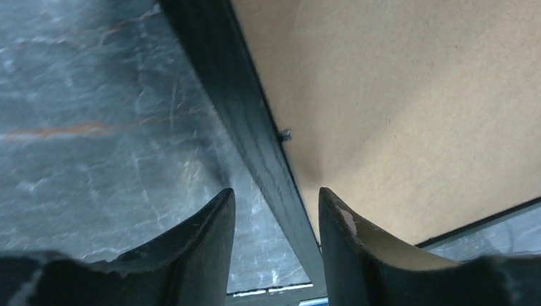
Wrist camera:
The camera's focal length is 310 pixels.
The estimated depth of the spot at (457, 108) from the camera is 15.3 cm.
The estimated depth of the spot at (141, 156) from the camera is 12.3 cm.
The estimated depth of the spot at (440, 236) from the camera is 28.5 cm.
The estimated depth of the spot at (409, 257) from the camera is 6.7 cm.
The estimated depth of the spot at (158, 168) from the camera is 13.1 cm.
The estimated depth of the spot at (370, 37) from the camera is 10.9 cm.
